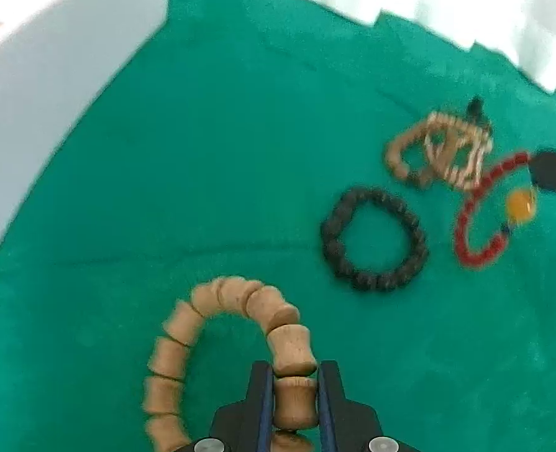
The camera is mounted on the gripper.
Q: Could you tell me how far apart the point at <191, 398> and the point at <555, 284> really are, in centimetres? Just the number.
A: 27.8
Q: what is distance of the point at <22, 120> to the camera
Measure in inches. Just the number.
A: 7.0
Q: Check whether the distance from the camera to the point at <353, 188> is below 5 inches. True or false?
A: False.
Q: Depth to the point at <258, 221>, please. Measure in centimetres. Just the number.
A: 22.2
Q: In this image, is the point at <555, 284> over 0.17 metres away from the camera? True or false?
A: True.
